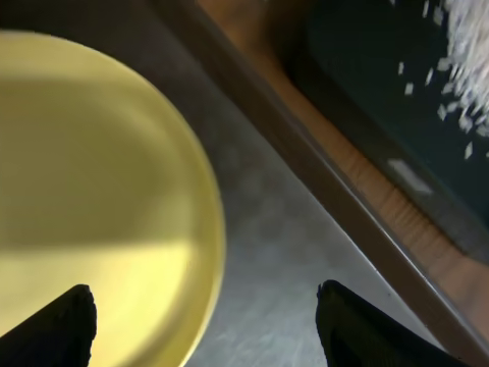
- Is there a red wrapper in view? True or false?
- False
